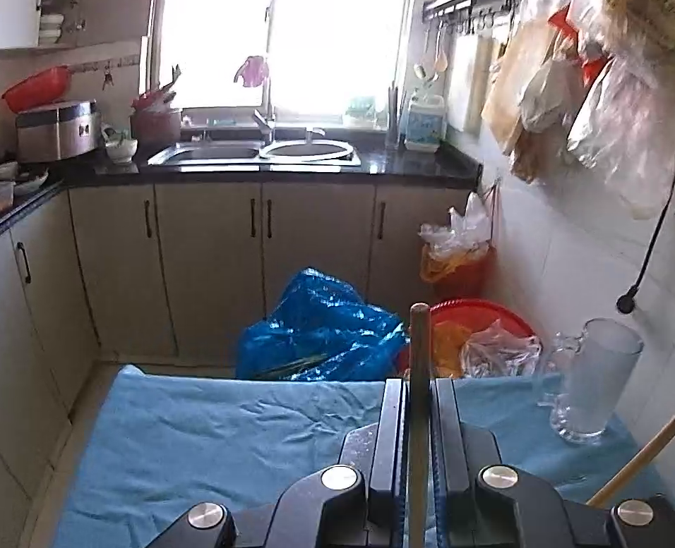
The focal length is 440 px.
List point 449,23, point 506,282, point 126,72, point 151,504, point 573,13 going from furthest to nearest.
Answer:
1. point 126,72
2. point 449,23
3. point 506,282
4. point 573,13
5. point 151,504

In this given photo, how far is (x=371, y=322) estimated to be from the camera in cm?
84.0

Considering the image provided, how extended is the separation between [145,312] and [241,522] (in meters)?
1.638

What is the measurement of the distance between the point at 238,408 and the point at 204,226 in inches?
38.91

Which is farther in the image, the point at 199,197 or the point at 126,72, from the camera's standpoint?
the point at 126,72

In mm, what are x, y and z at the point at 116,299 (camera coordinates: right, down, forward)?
(-855, 91, 1509)

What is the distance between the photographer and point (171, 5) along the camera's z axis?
1.601 metres

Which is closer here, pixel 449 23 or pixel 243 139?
pixel 449 23

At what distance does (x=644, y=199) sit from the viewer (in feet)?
1.791

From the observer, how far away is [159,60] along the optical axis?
5.522ft

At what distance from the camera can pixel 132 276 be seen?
1.469 m

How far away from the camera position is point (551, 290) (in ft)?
3.033

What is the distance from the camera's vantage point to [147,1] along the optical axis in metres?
1.494

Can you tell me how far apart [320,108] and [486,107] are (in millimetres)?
924

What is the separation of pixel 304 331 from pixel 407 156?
3.184 feet

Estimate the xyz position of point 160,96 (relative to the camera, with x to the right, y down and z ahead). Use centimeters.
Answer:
(-72.1, -68.4, 151.2)

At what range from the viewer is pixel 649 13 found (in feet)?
1.132
